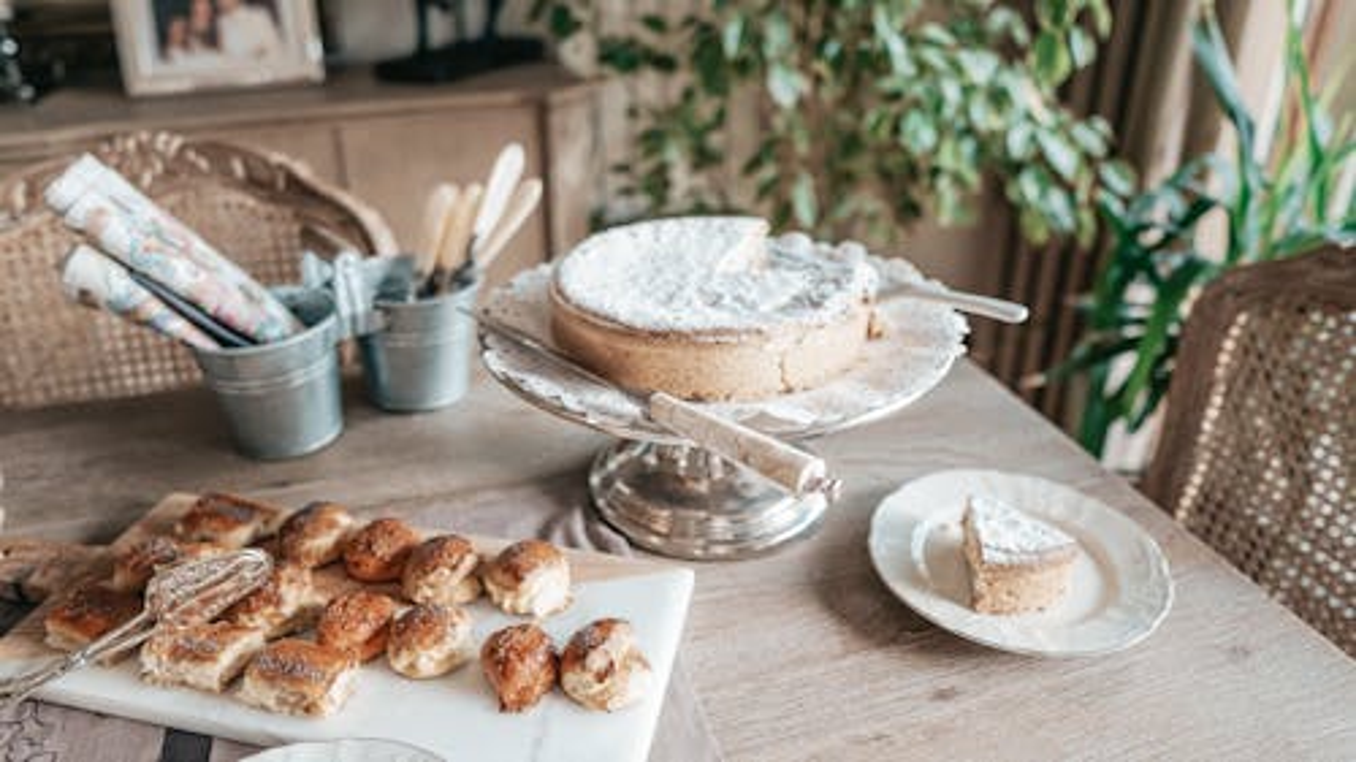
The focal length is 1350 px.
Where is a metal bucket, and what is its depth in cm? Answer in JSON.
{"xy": [283, 386], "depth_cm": 101.2}
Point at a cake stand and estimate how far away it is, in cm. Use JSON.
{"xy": [698, 478], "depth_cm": 100.8}
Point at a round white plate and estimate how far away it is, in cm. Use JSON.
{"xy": [1059, 630], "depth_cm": 85.7}
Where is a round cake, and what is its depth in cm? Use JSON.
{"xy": [711, 307], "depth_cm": 96.5}
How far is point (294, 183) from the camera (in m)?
1.332
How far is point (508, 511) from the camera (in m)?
1.000
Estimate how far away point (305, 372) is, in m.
1.017
